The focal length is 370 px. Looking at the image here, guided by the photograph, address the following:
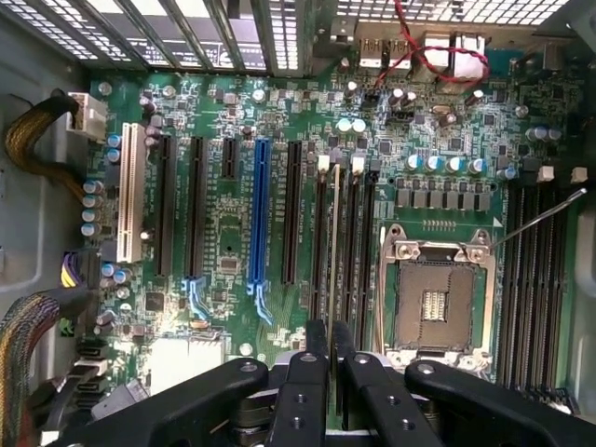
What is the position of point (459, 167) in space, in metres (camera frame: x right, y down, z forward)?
(0.101, -0.038, 0.227)

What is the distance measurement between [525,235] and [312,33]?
0.180 metres

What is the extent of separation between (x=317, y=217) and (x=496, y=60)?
14.9 cm

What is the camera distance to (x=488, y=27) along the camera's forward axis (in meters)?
0.198

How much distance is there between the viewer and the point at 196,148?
0.225m

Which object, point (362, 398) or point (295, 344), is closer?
point (362, 398)

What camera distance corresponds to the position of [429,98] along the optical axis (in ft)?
0.770

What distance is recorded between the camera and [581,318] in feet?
0.764

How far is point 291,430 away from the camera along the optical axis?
0.073 m

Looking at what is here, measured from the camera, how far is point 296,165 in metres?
0.229

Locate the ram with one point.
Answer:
(333,250)

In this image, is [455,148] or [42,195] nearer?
[42,195]

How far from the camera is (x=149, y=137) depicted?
22.7 cm

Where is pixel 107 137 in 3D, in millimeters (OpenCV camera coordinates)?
(-122, -58, 234)

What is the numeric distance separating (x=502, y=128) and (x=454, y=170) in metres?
0.045

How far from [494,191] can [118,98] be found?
25.0 centimetres

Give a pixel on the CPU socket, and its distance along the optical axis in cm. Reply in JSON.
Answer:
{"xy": [435, 302], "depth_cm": 23.7}

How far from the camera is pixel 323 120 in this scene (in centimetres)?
23.5
